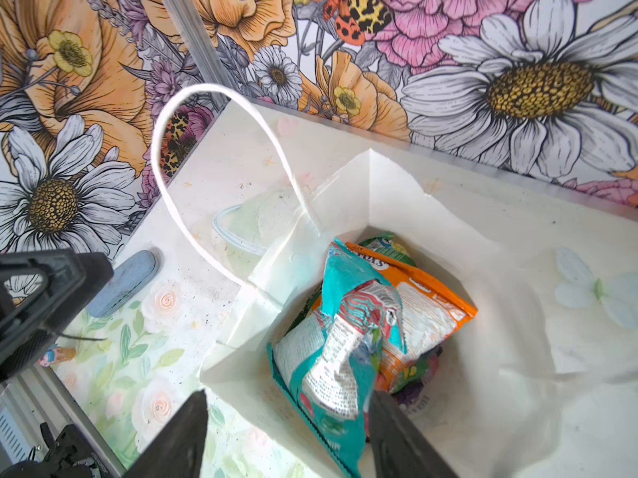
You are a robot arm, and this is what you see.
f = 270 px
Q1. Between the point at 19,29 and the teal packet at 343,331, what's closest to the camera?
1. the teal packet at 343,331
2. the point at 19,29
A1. 1

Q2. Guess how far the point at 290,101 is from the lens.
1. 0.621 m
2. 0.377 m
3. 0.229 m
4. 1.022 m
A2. 1

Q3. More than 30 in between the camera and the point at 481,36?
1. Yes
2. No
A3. 2

